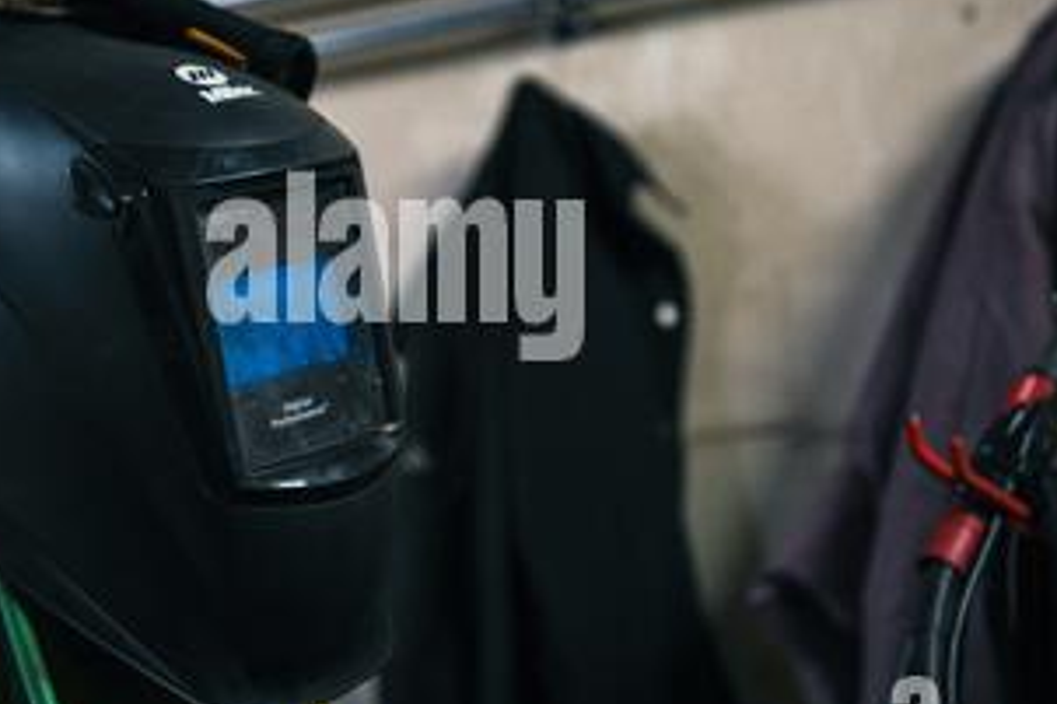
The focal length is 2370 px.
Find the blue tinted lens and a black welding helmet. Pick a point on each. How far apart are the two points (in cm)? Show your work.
Blue tinted lens: at (281, 334), depth ≈ 105.1 cm
Black welding helmet: at (127, 362), depth ≈ 103.2 cm
Gap across the image ≈ 6.7 cm
Depth gap = 105.1 − 103.2 = 1.9 cm
Distance = √(gap across the image² + depth gap²) = √(6.7² + 1.9²) = 7.0 cm
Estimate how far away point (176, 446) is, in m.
1.032
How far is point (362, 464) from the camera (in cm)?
108.3
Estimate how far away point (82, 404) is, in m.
1.038
